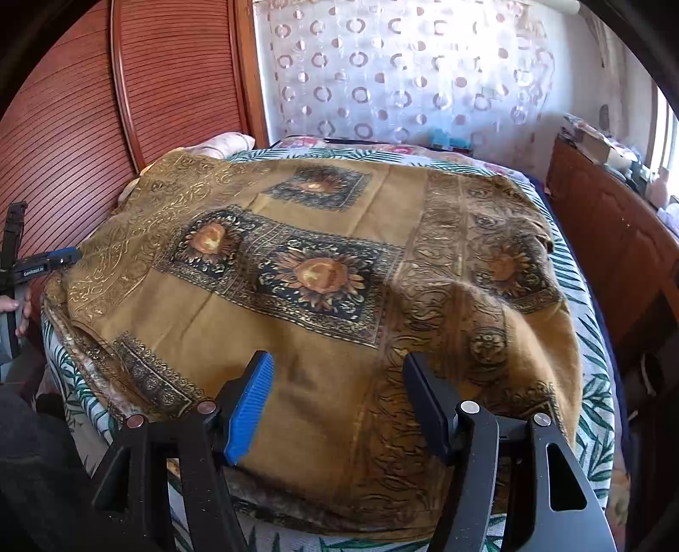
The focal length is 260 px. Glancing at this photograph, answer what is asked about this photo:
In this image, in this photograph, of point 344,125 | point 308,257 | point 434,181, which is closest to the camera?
point 308,257

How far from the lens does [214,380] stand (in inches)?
5.64

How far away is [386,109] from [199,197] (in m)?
1.88

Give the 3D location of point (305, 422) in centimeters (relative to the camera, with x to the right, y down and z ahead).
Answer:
(-1.8, 7.3, 13.3)

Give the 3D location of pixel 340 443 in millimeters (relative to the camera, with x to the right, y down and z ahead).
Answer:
(1, 81, 125)

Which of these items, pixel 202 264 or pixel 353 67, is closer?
pixel 202 264

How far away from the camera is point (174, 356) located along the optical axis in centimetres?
15.3

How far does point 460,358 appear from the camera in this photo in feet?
0.49

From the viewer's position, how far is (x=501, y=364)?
0.13 meters

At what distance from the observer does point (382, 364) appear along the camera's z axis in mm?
152

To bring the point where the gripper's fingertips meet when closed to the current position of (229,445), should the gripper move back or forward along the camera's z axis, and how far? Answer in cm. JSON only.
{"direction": "back", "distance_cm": 6.6}

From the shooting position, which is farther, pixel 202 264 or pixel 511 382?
pixel 202 264

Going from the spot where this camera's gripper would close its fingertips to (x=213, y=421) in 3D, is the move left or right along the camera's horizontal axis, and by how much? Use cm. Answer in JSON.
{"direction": "left", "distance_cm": 4.1}

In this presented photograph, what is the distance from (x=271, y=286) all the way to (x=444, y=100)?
2.03m

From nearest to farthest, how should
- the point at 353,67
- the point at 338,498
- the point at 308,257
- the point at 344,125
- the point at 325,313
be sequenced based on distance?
the point at 338,498 → the point at 325,313 → the point at 308,257 → the point at 353,67 → the point at 344,125

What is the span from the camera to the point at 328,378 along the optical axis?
0.485 ft

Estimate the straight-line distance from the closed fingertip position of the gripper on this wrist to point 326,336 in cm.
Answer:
3.8

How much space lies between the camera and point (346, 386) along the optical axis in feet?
0.47

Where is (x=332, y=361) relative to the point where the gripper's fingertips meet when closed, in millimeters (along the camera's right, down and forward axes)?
(-4, 6, 25)

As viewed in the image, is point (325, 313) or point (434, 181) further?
point (434, 181)

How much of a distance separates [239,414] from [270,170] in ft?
1.23

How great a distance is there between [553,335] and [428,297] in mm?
102

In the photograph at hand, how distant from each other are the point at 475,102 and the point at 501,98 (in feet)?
0.72

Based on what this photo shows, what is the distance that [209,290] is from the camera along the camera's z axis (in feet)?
0.64

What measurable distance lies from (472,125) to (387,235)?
1.97 meters

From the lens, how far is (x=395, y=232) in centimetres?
23.0

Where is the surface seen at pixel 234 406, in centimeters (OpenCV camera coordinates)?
(-3.5, 3.8, 7.7)
